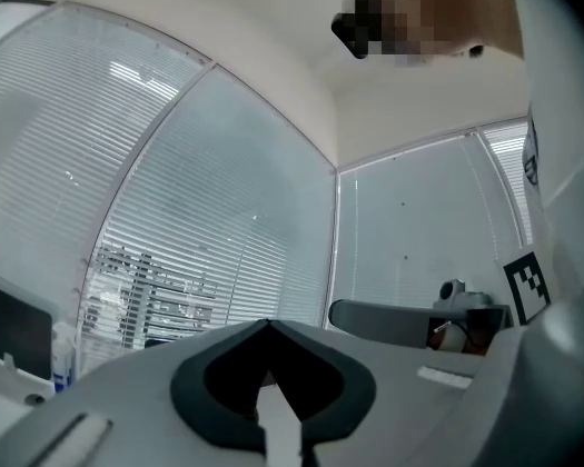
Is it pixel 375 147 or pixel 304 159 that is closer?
pixel 304 159

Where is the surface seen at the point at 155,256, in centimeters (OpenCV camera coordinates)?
(-43.6, 7.2, 43.0)

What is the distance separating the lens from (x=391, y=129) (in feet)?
4.007

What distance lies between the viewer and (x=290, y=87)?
113.9 centimetres

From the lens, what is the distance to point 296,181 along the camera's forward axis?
0.996 metres

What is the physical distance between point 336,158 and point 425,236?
1.004m

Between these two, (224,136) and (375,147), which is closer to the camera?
(224,136)

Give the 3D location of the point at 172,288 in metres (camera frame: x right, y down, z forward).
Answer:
(-0.392, 0.184, 0.458)

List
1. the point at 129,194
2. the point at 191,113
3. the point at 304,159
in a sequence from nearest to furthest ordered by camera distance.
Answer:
the point at 129,194
the point at 191,113
the point at 304,159

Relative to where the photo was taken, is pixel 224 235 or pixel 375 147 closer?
pixel 224 235

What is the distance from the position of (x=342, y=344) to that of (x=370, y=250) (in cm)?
109.8

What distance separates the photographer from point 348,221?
1.231m

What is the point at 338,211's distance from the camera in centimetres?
131.2

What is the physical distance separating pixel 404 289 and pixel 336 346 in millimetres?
1012

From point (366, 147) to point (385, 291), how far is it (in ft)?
3.818

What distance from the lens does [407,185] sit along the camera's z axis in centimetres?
101.1

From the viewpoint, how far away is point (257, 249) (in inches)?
28.90

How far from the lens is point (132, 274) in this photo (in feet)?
1.216

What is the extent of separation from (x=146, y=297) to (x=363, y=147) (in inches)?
68.44

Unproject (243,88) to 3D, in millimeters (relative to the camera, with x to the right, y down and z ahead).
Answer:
(-257, -853, 778)

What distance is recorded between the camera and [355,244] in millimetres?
1138

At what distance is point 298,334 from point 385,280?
103.1 centimetres

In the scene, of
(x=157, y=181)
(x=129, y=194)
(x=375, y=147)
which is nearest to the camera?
(x=129, y=194)
